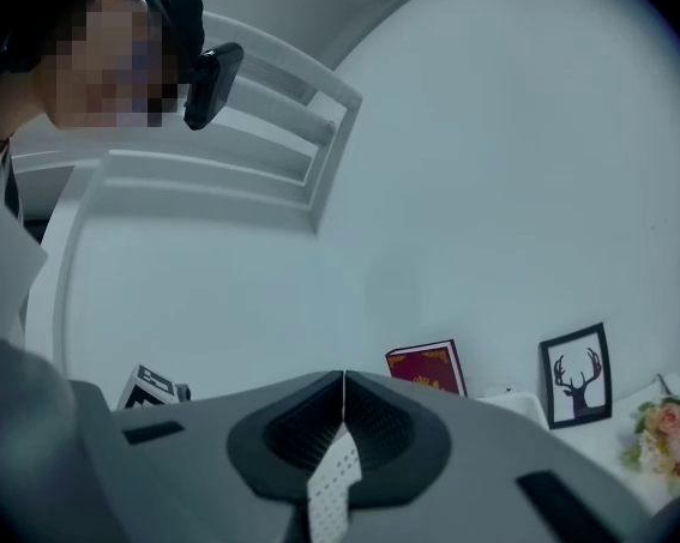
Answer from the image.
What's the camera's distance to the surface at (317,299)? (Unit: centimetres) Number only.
69.5
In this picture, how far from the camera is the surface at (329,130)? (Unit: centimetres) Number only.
71.8
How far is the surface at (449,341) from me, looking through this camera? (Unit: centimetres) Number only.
34.9
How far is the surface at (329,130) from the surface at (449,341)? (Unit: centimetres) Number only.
93.0
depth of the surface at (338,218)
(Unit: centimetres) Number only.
71.2
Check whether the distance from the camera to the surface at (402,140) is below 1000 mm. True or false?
true
